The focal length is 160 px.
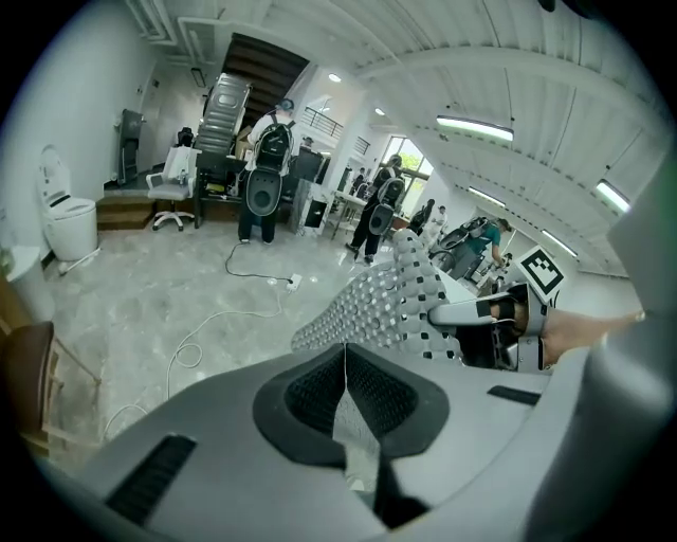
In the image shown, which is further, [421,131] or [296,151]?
[421,131]

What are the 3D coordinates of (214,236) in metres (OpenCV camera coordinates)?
(-1.531, -0.396, 1.592)

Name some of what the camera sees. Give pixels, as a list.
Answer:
- mat (398, 301)

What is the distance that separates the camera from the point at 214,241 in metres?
1.507

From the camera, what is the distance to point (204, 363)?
0.630 metres

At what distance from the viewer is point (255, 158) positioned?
1.276m

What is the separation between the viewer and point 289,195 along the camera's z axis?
274.6 centimetres

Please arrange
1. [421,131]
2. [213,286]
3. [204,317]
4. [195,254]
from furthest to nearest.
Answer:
[421,131] → [195,254] → [213,286] → [204,317]

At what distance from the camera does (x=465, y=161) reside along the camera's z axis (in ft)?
9.998

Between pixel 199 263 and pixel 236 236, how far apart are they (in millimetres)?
699

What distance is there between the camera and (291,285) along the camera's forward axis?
1421mm

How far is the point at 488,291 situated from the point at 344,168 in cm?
311.5

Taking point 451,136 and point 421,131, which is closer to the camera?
point 451,136

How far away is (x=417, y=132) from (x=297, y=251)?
4.018 meters

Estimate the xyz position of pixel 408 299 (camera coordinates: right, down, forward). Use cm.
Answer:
(9.5, 4.2, 21.8)

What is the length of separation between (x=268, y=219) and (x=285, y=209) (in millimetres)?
961

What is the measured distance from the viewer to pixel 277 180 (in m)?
1.506

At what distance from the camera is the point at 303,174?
103.84 inches
